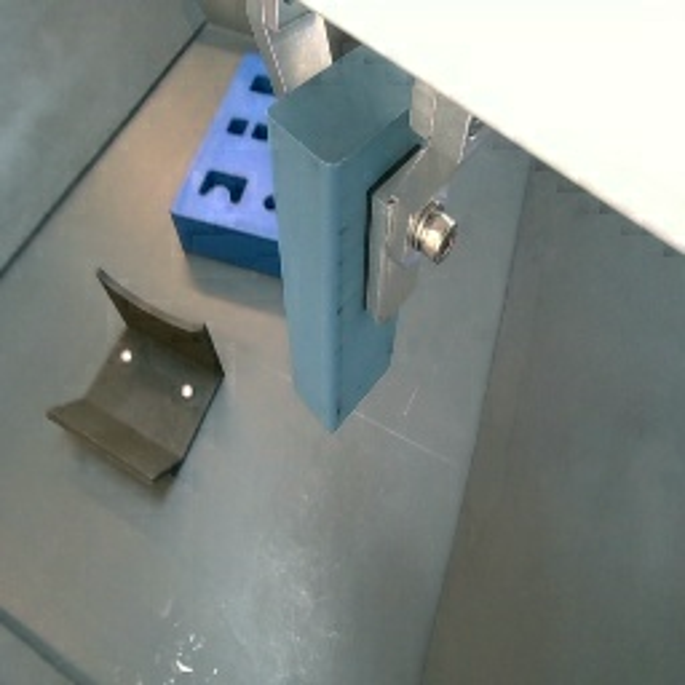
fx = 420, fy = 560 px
Question: I'd like to know the distance between point (183, 317) and point (295, 520). I need it in centimeters. Tell me briefly.
Answer: Just about 21.2 centimeters.

Question: how far between point (592, 236) and point (242, 458)
I need it in centimeters. Answer in a sentence.
Answer: The distance is about 37.5 centimeters.

Question: Kindly provide the distance between point (177, 402) and point (196, 429). I need it in centimeters. Tell me briefly.
Answer: roughly 2.9 centimeters

